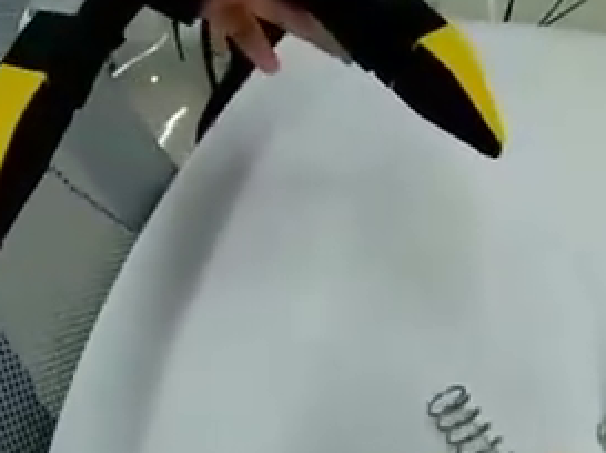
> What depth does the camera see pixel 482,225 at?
Its depth is about 20.2 centimetres.
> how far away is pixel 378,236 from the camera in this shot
The camera is 21.0 centimetres from pixel 378,236.
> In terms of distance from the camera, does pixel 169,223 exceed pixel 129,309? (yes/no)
Yes.
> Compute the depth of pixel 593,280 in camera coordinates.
I'd estimate 16.6 centimetres.
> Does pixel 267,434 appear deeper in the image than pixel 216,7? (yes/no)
No.
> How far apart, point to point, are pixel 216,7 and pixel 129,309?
It comes to 14.4 centimetres.
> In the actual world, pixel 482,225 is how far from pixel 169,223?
Straight line: 16.3 centimetres.
